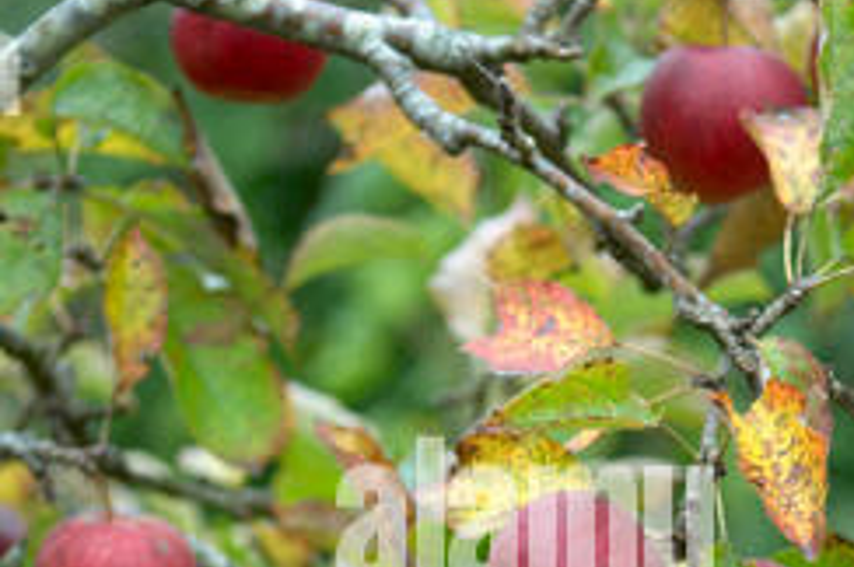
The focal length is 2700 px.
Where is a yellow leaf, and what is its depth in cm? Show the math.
Location: (785, 460)
Edges: (768, 386), (817, 554)
Size in pixels = √((817 − 768)² + (554 − 386)²) = 175 px
Actual size ≈ 5.4 cm
Depth = focal length × actual size / size in pixels = 2700 × 5.4 / 175 = 83.3 cm
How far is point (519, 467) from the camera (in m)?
0.867
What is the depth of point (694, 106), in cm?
106.6
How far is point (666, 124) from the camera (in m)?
1.082
